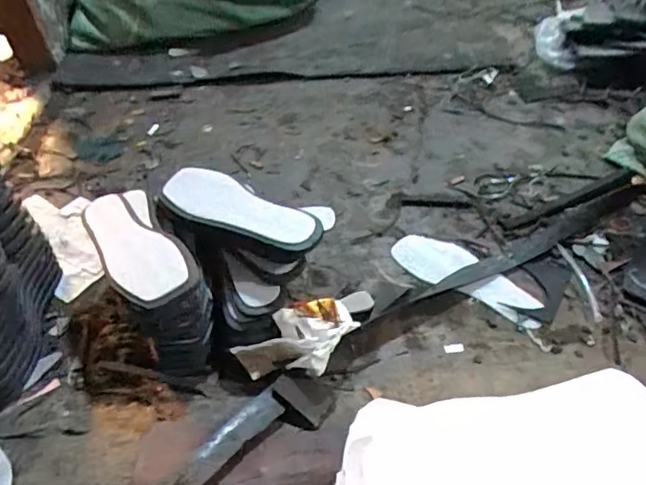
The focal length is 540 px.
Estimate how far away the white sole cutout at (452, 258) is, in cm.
80.8
